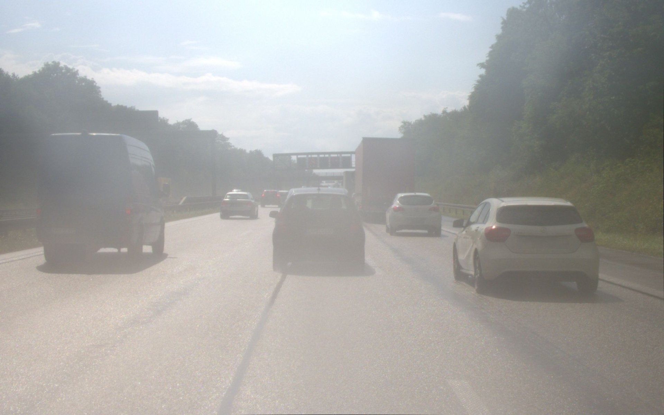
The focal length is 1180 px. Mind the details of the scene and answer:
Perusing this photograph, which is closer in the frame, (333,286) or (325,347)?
(325,347)

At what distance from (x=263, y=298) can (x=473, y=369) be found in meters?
6.80

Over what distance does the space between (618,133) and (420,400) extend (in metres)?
59.1

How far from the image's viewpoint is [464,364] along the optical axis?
1024 cm

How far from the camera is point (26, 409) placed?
8.09 metres

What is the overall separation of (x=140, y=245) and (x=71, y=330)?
10528 millimetres

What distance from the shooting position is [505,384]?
30.8ft

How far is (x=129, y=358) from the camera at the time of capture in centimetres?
1063

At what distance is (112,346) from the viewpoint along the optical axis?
439 inches

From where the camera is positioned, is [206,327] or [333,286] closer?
[206,327]

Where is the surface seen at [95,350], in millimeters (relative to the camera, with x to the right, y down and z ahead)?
(-2153, 1350, 10906)

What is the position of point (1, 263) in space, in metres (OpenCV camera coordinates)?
(-6.67, 1.20, 24.04)

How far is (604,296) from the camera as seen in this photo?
1662 centimetres

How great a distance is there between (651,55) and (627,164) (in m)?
7.96

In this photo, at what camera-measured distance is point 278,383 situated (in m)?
9.30

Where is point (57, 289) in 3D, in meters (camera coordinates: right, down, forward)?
(-4.12, 1.29, 17.92)

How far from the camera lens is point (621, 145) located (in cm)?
6589

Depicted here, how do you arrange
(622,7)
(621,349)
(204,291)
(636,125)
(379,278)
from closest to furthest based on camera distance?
(621,349)
(204,291)
(379,278)
(636,125)
(622,7)

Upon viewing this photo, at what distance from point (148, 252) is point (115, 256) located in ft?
5.10

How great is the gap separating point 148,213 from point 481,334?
1289cm

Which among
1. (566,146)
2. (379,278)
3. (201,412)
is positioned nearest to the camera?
(201,412)

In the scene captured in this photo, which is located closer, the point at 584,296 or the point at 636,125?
the point at 584,296

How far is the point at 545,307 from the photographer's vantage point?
16.0m
